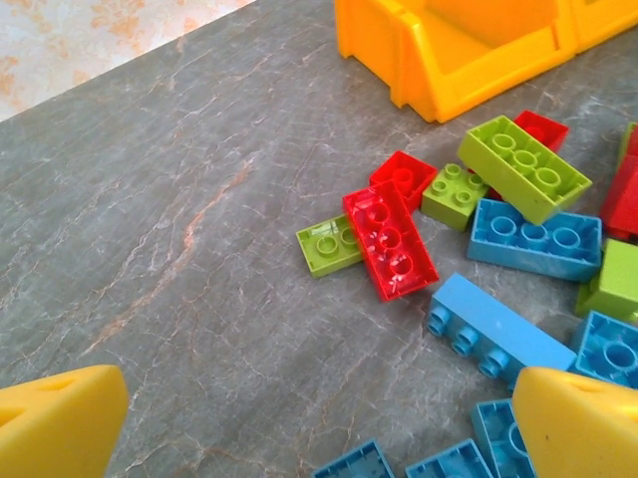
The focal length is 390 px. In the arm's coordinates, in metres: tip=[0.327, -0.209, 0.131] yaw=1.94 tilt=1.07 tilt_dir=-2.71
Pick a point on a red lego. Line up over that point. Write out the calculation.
Red lego: pixel (397, 259)
Where the gripper would land: (349, 446)
Error right in the image ≈ 0.031 m
Error up in the image ≈ 0.092 m
Image right, in the arm's axes = (cos(yaw), sin(yaw)) = (cos(1.94), sin(1.94)) = (-0.361, 0.933)
Image up, in the arm's axes = (-sin(yaw), cos(yaw)) = (-0.933, -0.361)
Move = error right · image right + error up · image up = 0.031 · (-0.361, 0.933) + 0.092 · (-0.933, -0.361) = (-0.097, -0.004) m
Target = tip + move = (0.327, -0.209) + (-0.097, -0.004) = (0.230, -0.213) m
Length of the move = √((-0.097)² + (-0.004)²) = 0.097 m
Lined up before the move (within 0.02 m)? 0.097 ≥ 0.02, so no
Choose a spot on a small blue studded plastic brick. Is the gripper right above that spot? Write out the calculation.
Small blue studded plastic brick: pixel (499, 440)
Where the gripper would land: (349, 446)
Error right in the image ≈ 0.066 m
Error up in the image ≈ 0.001 m
Image right, in the arm's axes = (cos(yaw), sin(yaw)) = (cos(1.94), sin(1.94)) = (-0.361, 0.933)
Image up, in the arm's axes = (-sin(yaw), cos(yaw)) = (-0.933, -0.361)
Move = error right · image right + error up · image up = 0.066 · (-0.361, 0.933) + 0.001 · (-0.933, -0.361) = (-0.025, 0.061) m
Target = tip + move = (0.327, -0.209) + (-0.025, 0.061) = (0.302, -0.148) m
Length of the move = √((-0.025)² + 0.061²) = 0.066 m
Lined up (within 0.02 m)? 0.066 ≥ 0.02, so no
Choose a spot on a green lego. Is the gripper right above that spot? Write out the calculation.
Green lego: pixel (532, 179)
Where the gripper would land: (349, 446)
Error right in the image ≈ 0.107 m
Error up in the image ≈ 0.125 m
Image right, in the arm's axes = (cos(yaw), sin(yaw)) = (cos(1.94), sin(1.94)) = (-0.361, 0.933)
Image up, in the arm's axes = (-sin(yaw), cos(yaw)) = (-0.933, -0.361)
Move = error right · image right + error up · image up = 0.107 · (-0.361, 0.933) + 0.125 · (-0.933, -0.361) = (-0.155, 0.055) m
Target = tip + move = (0.327, -0.209) + (-0.155, 0.055) = (0.172, -0.154) m
Length of the move = √((-0.155)² + 0.055²) = 0.164 m
Lined up (within 0.02 m)? 0.164 ≥ 0.02, so no
